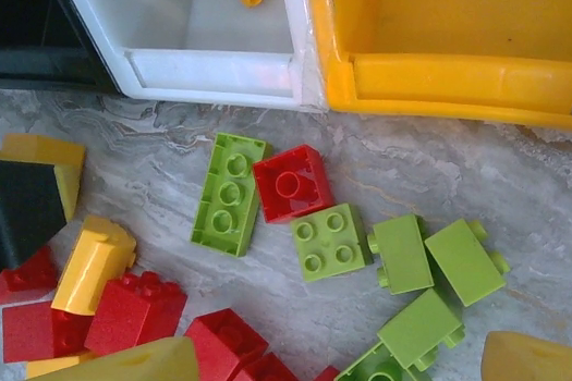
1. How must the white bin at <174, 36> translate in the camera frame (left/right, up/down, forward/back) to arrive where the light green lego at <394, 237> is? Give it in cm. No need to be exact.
right: 12cm, down: 11cm, back: 7cm
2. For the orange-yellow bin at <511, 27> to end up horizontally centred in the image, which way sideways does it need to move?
left
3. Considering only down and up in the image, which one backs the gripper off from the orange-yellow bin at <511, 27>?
down
